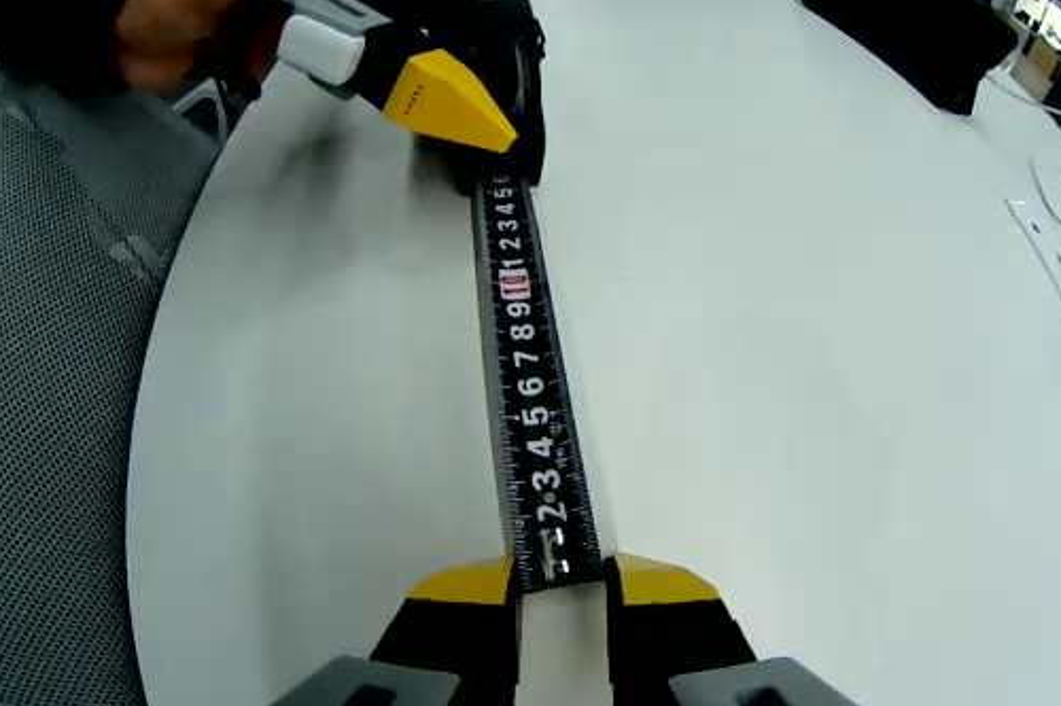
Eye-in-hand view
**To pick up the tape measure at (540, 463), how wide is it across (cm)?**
approx. 2.3 cm

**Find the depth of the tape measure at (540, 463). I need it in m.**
approx. 0.123 m

